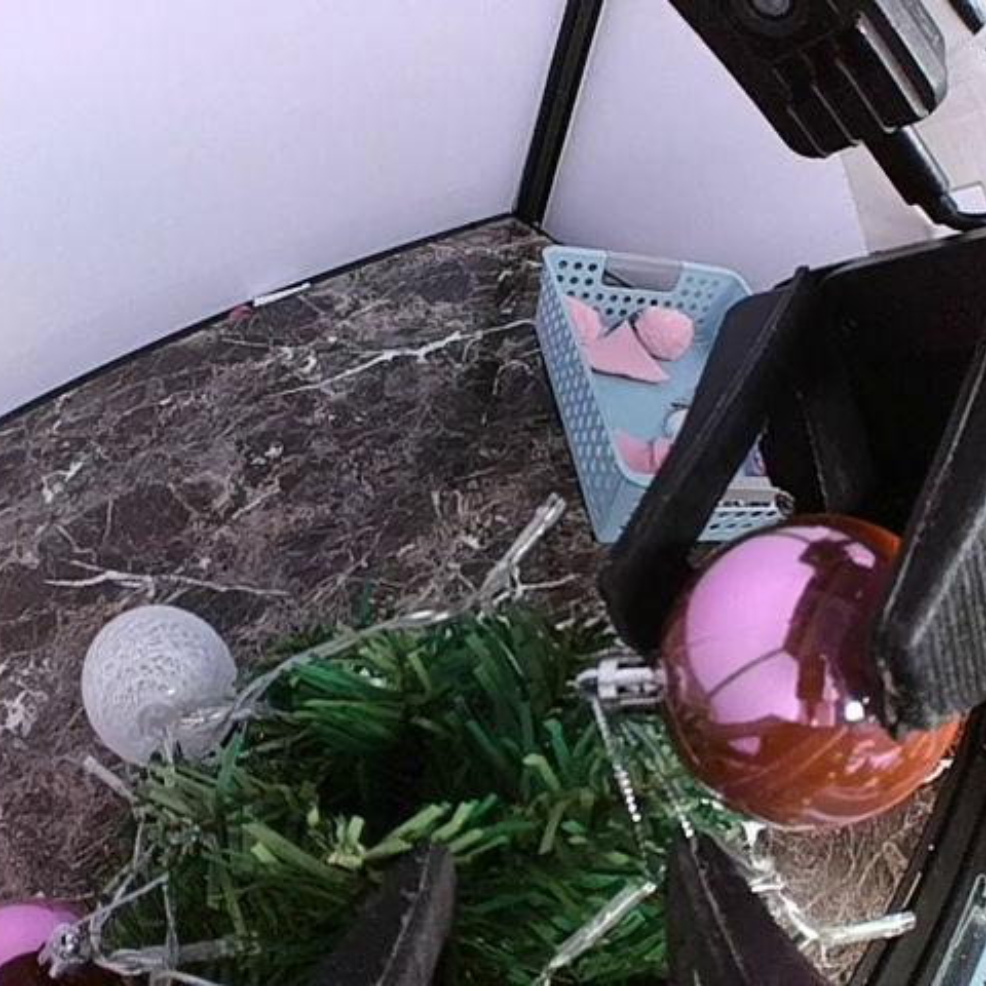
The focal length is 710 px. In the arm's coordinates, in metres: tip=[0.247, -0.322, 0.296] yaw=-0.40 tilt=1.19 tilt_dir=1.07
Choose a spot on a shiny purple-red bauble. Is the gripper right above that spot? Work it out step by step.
Shiny purple-red bauble: at (775, 728)
Going straight down, the gripper lands at: (536, 891)
Gap right in the image ≈ 0.021 m
Gap up in the image ≈ 0.012 m
Image right, in the arm's axes = (cos(yaw), sin(yaw)) = (cos(-0.40), sin(-0.40)) = (0.921, -0.389)
Image up, in the arm's axes = (-sin(yaw), cos(yaw)) = (0.389, 0.921)
Move = gap right × image right + gap up × image up = 0.021 × (0.921, -0.389) + 0.012 × (0.389, 0.921) = (0.024, 0.003) m
Goal = tip + move = (0.247, -0.322) + (0.024, 0.003) = (0.271, -0.319) m
Length of the move = √(0.024² + 0.003²) = 0.024 m
Lined up (within 0.02 m)? 0.024 ≥ 0.02, so no
